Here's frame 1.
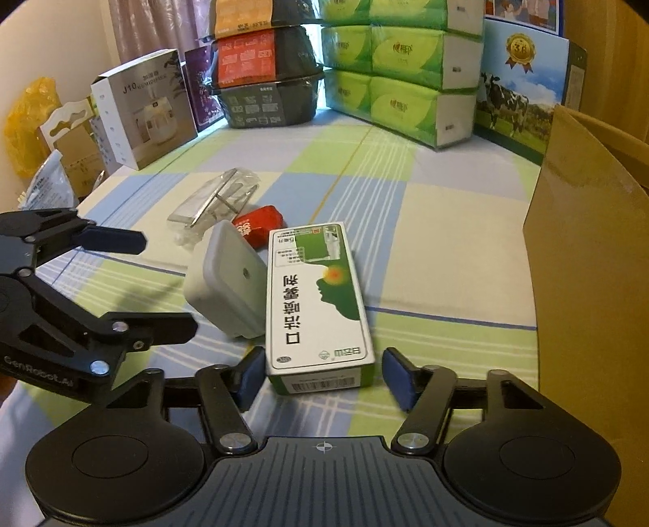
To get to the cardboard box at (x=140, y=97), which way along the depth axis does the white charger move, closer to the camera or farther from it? Farther
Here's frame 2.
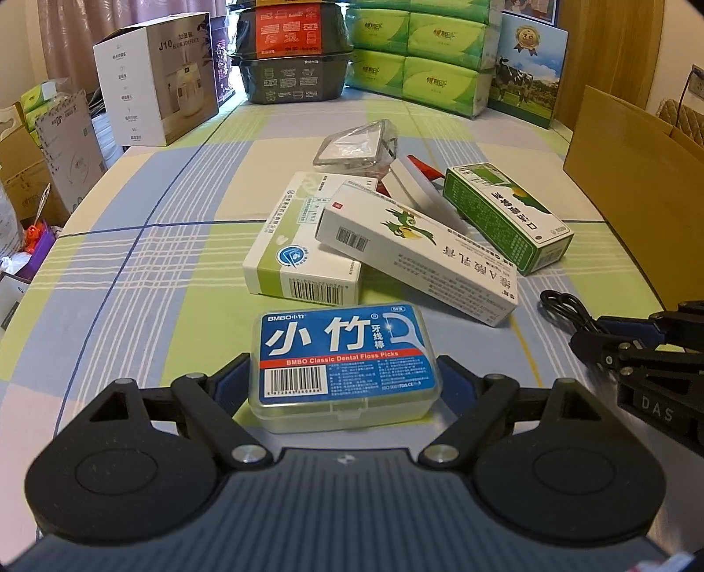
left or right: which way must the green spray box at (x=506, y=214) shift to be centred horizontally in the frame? Left
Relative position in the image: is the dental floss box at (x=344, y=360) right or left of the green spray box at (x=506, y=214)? Left
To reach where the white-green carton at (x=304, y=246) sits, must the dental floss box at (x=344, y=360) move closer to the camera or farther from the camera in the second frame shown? Farther
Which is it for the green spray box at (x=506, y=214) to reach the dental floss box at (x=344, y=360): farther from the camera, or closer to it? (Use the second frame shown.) Closer
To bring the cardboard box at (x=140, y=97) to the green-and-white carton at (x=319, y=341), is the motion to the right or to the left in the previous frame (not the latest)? Right
